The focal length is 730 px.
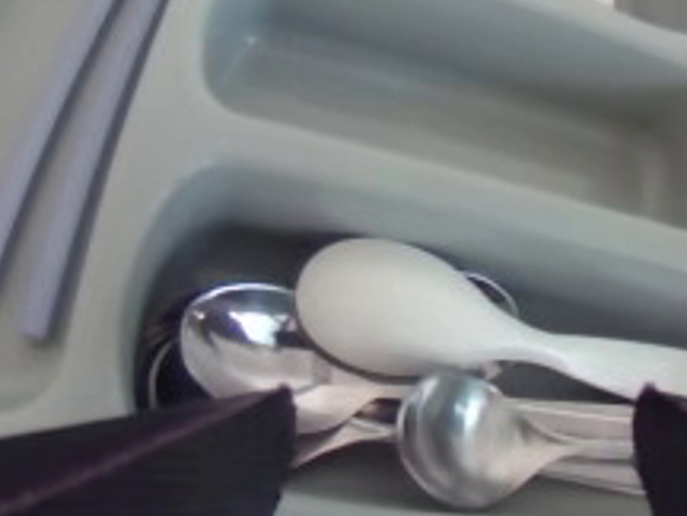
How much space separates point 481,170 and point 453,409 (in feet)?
0.19

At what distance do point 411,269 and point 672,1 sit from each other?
0.373 ft

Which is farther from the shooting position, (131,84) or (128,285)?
(131,84)

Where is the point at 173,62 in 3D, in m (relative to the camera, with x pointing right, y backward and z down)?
(-0.033, -0.132, -0.036)

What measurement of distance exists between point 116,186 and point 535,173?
0.10m

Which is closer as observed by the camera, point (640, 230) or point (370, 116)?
point (640, 230)

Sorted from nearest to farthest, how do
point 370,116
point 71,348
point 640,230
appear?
point 71,348, point 640,230, point 370,116

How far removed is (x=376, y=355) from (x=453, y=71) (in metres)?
0.07

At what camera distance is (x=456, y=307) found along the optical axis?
0.14 metres

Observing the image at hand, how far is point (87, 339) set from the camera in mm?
121

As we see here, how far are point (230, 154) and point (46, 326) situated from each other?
0.192ft

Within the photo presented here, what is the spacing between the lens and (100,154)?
6.35 inches

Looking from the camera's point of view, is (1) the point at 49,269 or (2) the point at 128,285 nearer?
(2) the point at 128,285

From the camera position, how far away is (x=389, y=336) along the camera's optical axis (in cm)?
14.0

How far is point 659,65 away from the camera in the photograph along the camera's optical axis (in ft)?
0.50

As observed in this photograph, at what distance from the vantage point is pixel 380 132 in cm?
16.6

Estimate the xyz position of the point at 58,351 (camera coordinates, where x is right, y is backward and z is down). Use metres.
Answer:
(-0.063, -0.151, 0.021)

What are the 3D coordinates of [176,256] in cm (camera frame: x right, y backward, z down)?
(-3.3, -13.9, 0.0)

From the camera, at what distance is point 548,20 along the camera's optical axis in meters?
0.15

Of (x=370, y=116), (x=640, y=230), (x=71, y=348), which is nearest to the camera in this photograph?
(x=71, y=348)

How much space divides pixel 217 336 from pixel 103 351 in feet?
0.07

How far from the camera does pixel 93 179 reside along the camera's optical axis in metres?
0.16

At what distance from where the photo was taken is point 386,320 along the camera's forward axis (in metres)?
0.14
